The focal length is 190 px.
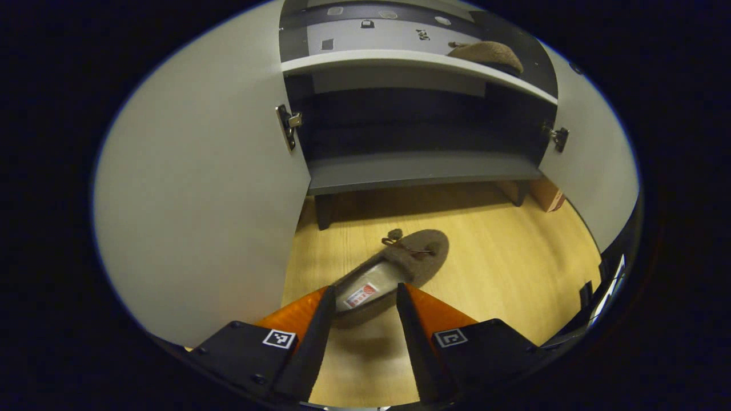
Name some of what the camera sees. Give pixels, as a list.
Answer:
- brown fuzzy shoe (400, 265)
- shoe cabinet (422, 171)
- cardboard box (548, 194)

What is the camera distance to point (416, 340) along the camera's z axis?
6.3cm

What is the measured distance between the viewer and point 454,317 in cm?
7.3

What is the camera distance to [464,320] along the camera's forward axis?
0.068 meters

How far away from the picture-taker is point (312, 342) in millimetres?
59

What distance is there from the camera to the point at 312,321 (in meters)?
0.077

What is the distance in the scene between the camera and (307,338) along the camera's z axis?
62 millimetres

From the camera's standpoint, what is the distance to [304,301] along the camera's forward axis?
98 millimetres

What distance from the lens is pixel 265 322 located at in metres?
0.070
